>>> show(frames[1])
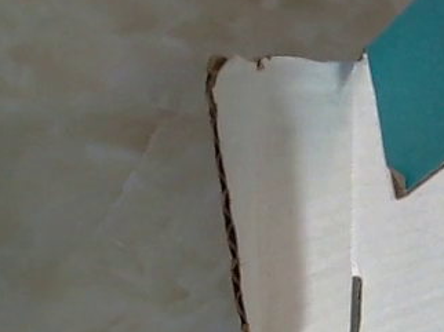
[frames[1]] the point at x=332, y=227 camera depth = 10.8 centimeters
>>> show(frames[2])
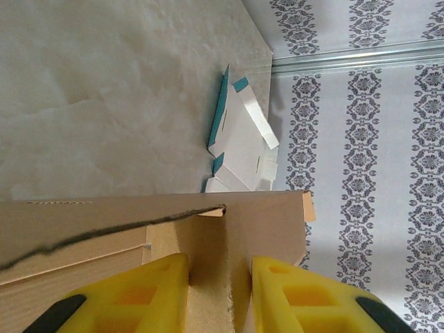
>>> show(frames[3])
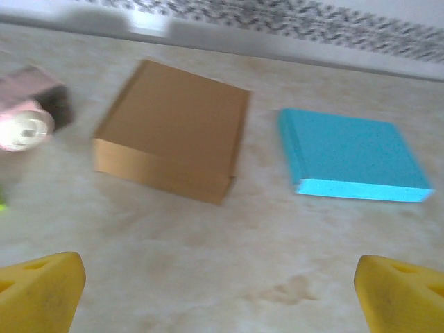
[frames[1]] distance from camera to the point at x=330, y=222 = 10.7 centimeters
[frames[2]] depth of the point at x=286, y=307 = 6.0 centimeters
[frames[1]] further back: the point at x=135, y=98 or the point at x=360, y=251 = the point at x=135, y=98
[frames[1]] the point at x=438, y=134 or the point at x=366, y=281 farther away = the point at x=366, y=281
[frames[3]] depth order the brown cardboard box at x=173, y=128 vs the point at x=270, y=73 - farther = the point at x=270, y=73
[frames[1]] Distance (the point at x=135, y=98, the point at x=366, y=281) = 18.9 centimeters
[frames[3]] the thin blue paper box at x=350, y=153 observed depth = 37.3 centimeters
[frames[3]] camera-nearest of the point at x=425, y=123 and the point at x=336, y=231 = the point at x=336, y=231
